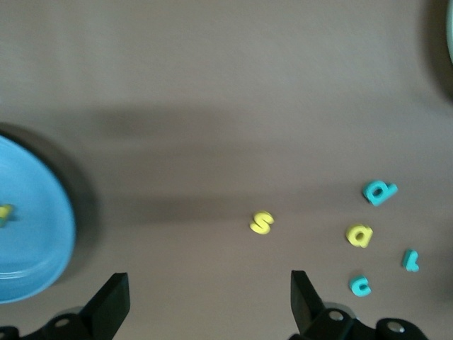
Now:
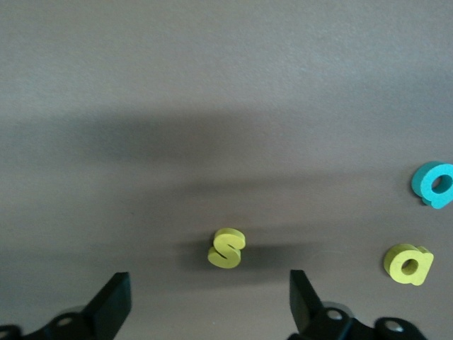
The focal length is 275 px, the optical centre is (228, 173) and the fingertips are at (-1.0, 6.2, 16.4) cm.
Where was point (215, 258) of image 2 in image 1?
[255, 227]
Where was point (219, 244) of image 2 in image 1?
[258, 219]
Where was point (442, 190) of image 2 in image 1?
[378, 197]
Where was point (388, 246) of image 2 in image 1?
[348, 224]
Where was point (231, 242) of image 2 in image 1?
[265, 219]
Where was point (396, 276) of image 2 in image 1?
[352, 241]
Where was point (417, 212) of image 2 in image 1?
[365, 206]
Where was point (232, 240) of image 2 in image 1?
[266, 217]
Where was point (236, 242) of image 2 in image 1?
[268, 219]
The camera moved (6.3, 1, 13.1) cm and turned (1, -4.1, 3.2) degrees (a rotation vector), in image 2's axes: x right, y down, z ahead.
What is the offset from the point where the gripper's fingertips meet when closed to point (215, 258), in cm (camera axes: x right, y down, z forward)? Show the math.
Match in image 1: (255, 227)
Lens distortion: small
With the camera's turn undone = (255, 227) rotated by (-1, 4.1, -3.2) degrees = (278, 230)
Shift in x = 278 - 215 = 63 px
Pixels from centre = 278 - 228 = 50 px
Depth = (focal length * move right - pixels from centre * move ahead) / shift = (275 * 6.3 - 50 * 13.1) / 63 = (1732.5 - 655) / 63 = 1077.5 / 63 = 17.1 cm
Right of the camera = (x - centre x) * depth / focal length = (215 - 228) * 17.1 / 275 = -0.8 cm
Down from the camera = (y - centre y) * depth / focal length = (258 - 173) * 17.1 / 275 = 5.3 cm
Offset = (right, down, depth) - fingertips = (-0.8, 5.3, 17.1) - (-1.0, 6.2, 16.4) = (0.2, -0.9, 0.7) cm
Between the fingers? maybe
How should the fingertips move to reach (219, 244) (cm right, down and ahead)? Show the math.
Match in image 1: (258, 219)
Lens distortion: small
With the camera's turn undone = (258, 219) rotated by (-1, 4.1, -3.2) degrees = (281, 222)
Shift in x = 281 - 219 = 62 px
Pixels from centre = 281 - 228 = 53 px
Depth = (focal length * move right - pixels from centre * move ahead) / shift = (275 * 6.3 - 53 * 13.1) / 62 = (1732.5 - 694.3) / 62 = 1038.2 / 62 = 16.7 cm
Right of the camera = (x - centre x) * depth / focal length = (219 - 228) * 16.7 / 275 = -0.5 cm
Down from the camera = (y - centre y) * depth / focal length = (244 - 173) * 16.7 / 275 = 4.3 cm
Offset = (right, down, depth) - fingertips = (-0.5, 4.3, 16.7) - (-1.0, 6.2, 16.4) = (0.5, -1.9, 0.3) cm
Between the fingers? maybe
